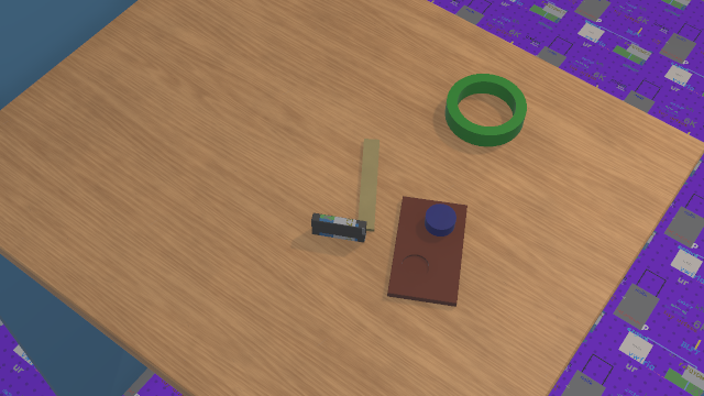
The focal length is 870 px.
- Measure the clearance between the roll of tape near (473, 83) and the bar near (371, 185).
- approx. 9 centimetres
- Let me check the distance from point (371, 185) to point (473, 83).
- approx. 21 centimetres
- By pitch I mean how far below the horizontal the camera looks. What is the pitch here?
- approx. 56 deg
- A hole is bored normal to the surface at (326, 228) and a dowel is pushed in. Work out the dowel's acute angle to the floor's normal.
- approx. 89 deg
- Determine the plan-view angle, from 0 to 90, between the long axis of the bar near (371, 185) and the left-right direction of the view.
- approx. 86 deg
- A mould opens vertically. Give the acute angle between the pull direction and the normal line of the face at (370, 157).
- approx. 0 deg
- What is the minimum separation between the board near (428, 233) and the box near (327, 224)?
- approx. 4 centimetres
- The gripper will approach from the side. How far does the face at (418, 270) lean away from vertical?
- approx. 89 deg
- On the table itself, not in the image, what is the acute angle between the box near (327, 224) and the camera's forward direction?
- approx. 81 deg
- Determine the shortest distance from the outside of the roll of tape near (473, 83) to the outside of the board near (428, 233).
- approx. 10 centimetres
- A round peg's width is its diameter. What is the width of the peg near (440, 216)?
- approx. 4 centimetres
